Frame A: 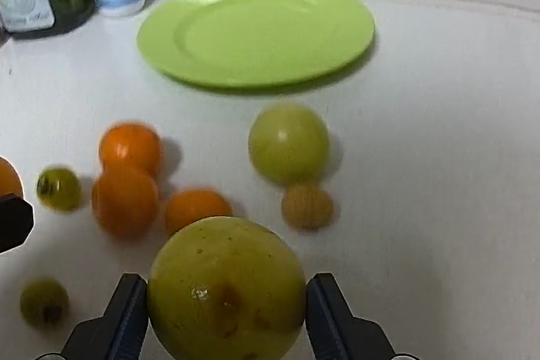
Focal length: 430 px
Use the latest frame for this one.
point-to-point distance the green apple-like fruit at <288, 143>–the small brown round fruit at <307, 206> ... 3.8 cm.
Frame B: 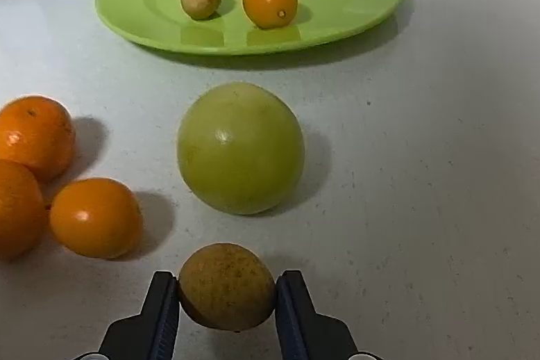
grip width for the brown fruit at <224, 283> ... 2.6 cm.
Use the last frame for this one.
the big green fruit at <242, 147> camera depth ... 14.8 cm.
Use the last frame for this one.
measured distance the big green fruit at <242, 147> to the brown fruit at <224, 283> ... 5.3 cm.
